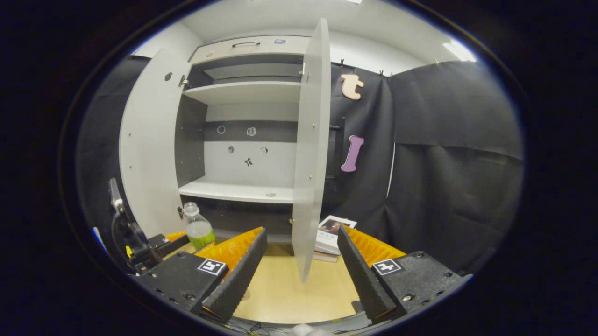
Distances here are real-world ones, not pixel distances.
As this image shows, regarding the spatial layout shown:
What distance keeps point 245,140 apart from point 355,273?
2.436ft

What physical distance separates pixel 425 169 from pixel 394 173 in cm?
31.6

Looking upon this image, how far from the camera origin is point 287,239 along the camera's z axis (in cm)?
62.8

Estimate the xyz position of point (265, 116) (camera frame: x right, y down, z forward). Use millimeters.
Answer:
(-174, -309, 681)

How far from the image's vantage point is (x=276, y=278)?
43.2 centimetres

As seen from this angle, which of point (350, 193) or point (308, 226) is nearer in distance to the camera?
point (308, 226)

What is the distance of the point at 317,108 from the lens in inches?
8.76

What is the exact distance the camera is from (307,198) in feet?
0.949

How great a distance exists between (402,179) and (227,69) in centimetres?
135.9

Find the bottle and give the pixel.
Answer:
(199, 229)

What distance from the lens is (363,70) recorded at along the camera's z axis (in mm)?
907

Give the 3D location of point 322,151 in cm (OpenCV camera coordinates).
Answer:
(3.3, -3.4, 22.2)

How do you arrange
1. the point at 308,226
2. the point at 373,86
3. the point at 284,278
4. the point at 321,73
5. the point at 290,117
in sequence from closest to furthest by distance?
1. the point at 321,73
2. the point at 308,226
3. the point at 284,278
4. the point at 290,117
5. the point at 373,86

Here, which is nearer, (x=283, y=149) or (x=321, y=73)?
(x=321, y=73)

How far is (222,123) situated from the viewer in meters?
0.664

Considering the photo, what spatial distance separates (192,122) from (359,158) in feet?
3.548

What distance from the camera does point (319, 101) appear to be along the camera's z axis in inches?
8.39

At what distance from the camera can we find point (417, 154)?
0.792 m
